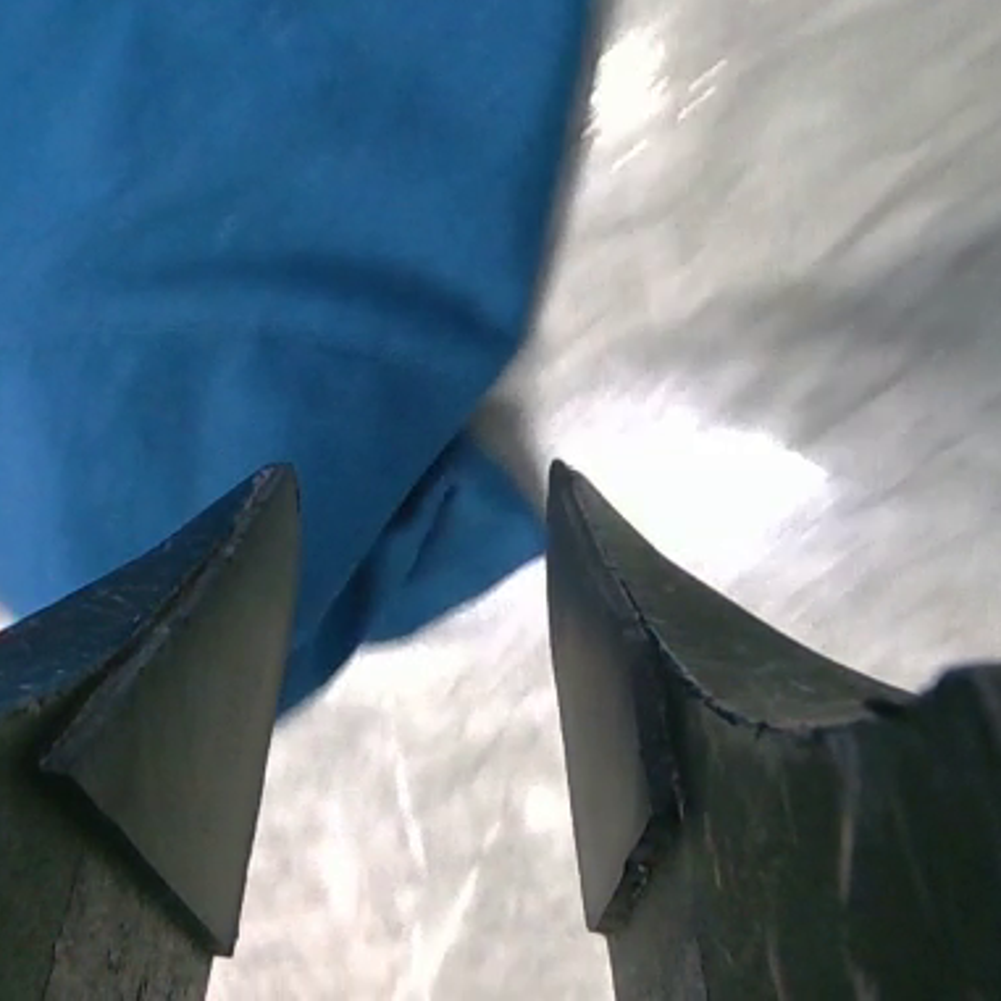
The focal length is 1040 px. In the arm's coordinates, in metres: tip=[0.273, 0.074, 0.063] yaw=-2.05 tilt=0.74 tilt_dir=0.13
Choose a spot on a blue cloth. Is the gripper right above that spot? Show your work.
Blue cloth: at (174, 206)
Going straight down, the gripper lands at: (562, 390)
Error right in the picture ≈ -0.084 m
Error up in the picture ≈ 0.031 m
Picture right, in the arm's axes = (cos(yaw), sin(yaw)) = (cos(-2.05), sin(-2.05)) = (-0.461, -0.887)
Picture up, in the arm's axes = (-sin(yaw), cos(yaw)) = (0.887, -0.461)
Move = error right × picture right + error up × picture up = -0.084 × (-0.461, -0.887) + 0.031 × (0.887, -0.461) = (0.066, 0.060) m
New position = tip + move = (0.273, 0.074) + (0.066, 0.060) = (0.339, 0.134) m
Length of the move = √(0.066² + 0.060²) = 0.089 m
Lined up (within 0.02 m)? 0.089 ≥ 0.02, so no
